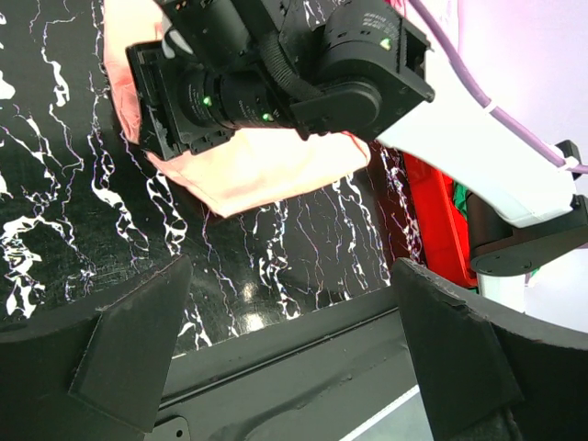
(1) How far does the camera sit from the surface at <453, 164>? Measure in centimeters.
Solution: 27.9 cm from the camera.
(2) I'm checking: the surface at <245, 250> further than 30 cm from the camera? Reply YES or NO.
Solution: YES
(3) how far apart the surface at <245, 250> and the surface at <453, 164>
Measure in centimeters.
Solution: About 26.4 cm.
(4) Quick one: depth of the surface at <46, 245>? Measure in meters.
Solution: 0.320 m.
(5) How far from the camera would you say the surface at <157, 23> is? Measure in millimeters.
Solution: I'd say 463 mm.
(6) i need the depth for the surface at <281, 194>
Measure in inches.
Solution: It's about 19.4 in away.
